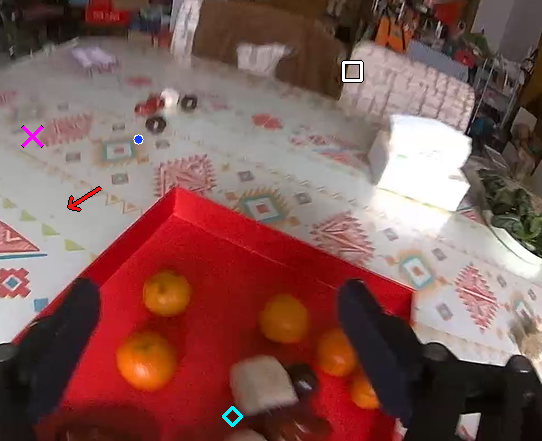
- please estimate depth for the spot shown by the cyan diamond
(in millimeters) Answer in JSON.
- {"answer_mm": 191}
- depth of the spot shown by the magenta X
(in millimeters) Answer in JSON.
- {"answer_mm": 341}
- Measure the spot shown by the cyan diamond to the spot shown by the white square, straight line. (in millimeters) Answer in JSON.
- {"answer_mm": 877}
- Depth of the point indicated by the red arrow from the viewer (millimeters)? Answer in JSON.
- {"answer_mm": 281}
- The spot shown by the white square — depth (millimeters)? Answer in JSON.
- {"answer_mm": 845}
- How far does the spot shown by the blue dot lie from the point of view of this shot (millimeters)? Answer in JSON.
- {"answer_mm": 395}
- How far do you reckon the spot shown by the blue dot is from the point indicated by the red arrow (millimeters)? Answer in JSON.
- {"answer_mm": 148}
